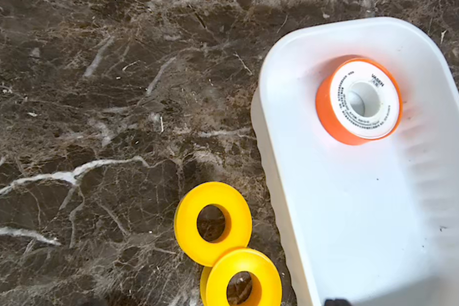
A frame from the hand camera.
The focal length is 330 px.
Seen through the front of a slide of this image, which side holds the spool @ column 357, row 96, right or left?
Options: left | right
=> right
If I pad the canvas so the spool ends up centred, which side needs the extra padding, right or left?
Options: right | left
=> right
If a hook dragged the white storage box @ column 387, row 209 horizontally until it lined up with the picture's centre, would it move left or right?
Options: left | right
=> left
